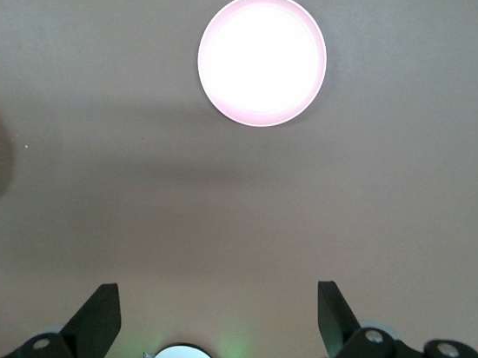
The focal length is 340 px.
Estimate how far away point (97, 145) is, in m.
0.596
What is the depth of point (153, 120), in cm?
57.7
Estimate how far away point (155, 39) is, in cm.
54.0
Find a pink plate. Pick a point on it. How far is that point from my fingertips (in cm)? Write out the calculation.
Where the fingertips would meet: pixel (218, 288), depth ≈ 16.4 cm
Pink plate: pixel (262, 47), depth ≈ 52.3 cm
Ahead = object depth - fingertip depth = 52.3 - 16.4 = 35.9 cm
Right of the fingertips ≈ 4.5 cm
Down from the fingertips ≈ -24.4 cm
Straight-line distance = √(ahead² + right² + down²) = √(35.9² + 4.5² + (-24.4)²) = 43.6 cm
